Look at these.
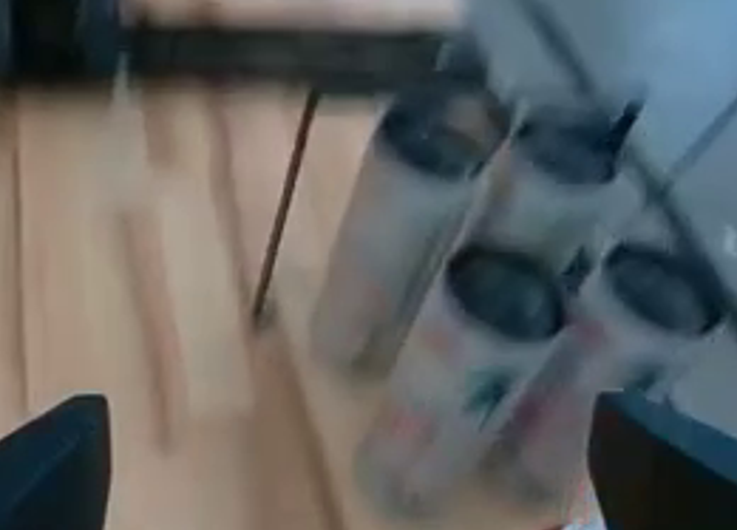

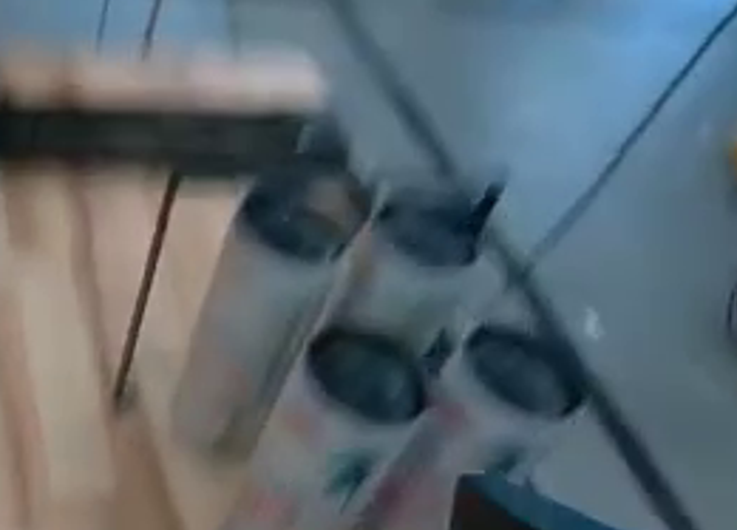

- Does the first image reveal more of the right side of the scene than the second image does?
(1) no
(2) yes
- 1
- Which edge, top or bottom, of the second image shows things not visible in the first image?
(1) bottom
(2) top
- 2
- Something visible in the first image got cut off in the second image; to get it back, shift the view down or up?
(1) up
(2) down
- 2
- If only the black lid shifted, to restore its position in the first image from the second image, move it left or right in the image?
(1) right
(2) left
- 1
